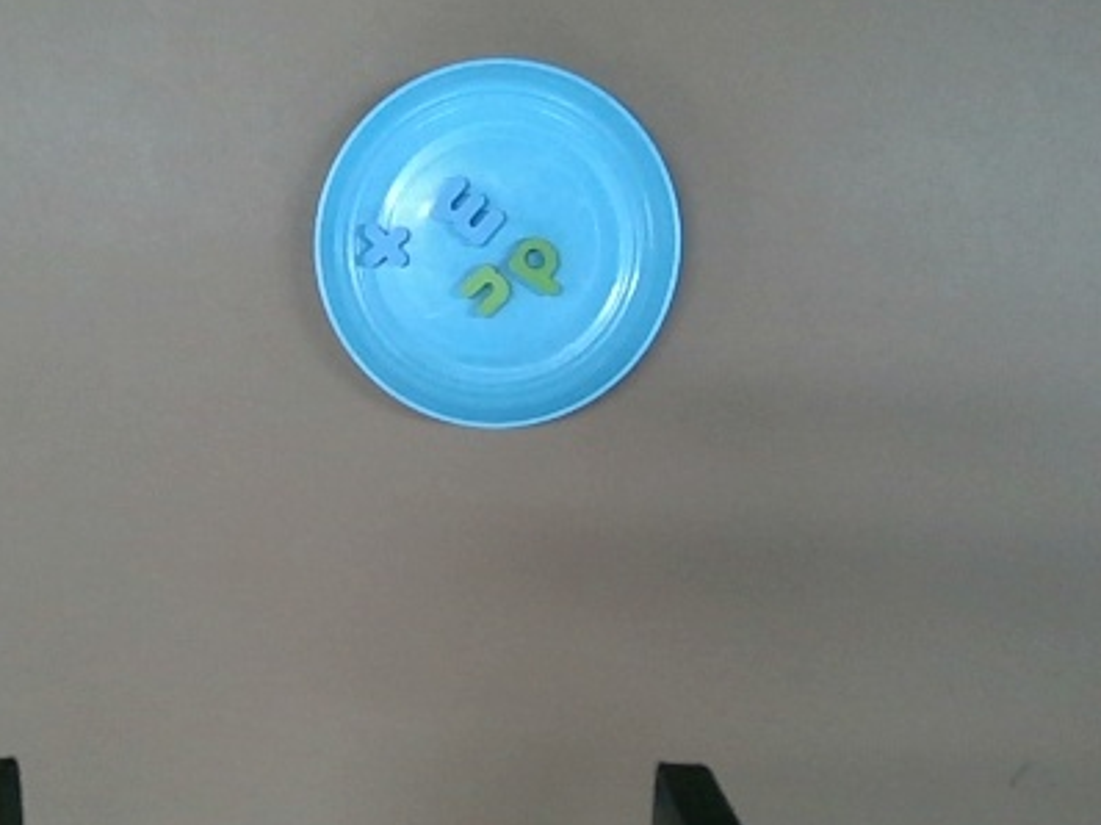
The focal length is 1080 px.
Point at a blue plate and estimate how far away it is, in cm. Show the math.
Position in the image: (496, 220)
Endpoints: (497, 59), (497, 427)
Size in pixels = 427 − 59 = 368 px
Actual size ≈ 20.0 cm
Depth = focal length × actual size ÷ size in pixels = 1080 × 20.0 ÷ 368 = 58.7 cm
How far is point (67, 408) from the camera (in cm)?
63.3
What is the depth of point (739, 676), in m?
0.646
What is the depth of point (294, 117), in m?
0.603
